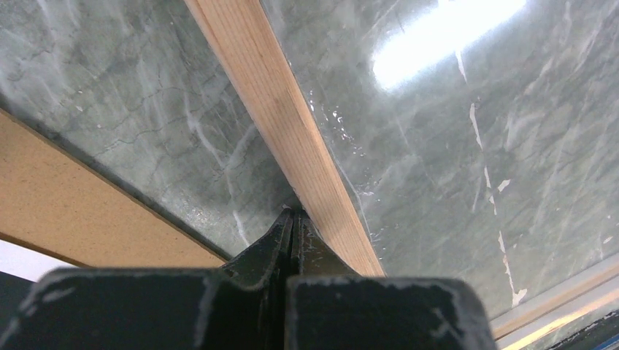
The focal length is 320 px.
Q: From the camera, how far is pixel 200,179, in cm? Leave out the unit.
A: 13.1
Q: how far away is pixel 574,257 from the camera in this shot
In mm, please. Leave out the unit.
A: 244
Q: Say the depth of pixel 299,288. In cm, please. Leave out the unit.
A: 3.3
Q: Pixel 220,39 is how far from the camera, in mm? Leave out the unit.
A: 103
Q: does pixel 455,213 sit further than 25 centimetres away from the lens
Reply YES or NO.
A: NO
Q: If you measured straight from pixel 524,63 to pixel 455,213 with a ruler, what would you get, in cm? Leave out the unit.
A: 8.4
